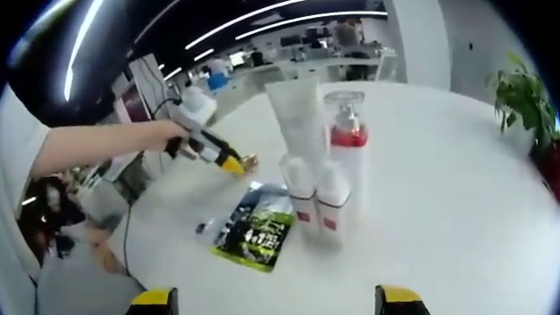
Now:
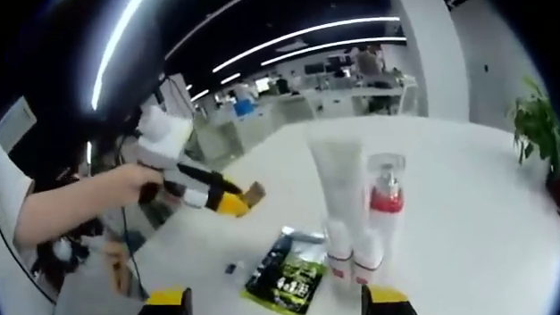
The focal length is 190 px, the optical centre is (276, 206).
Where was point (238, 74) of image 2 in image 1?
[212, 50]
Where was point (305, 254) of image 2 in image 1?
[273, 206]
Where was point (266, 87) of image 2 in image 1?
[241, 60]
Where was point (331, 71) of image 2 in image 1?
[308, 43]
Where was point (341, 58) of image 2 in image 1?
[318, 30]
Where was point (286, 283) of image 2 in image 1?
[254, 235]
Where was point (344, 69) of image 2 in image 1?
[321, 40]
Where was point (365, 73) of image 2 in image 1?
[343, 45]
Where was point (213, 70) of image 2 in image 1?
[186, 48]
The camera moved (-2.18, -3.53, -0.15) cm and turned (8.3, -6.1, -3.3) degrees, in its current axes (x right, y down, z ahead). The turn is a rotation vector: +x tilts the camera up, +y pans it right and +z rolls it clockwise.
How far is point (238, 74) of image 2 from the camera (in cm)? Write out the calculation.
Same point in image 1: (212, 50)
Lens distortion: too large to triangulate
Estimated depth ≈ 413.3 cm
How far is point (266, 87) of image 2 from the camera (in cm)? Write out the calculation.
Same point in image 1: (241, 60)
Lens distortion: too large to triangulate
Estimated depth ≈ 434.9 cm
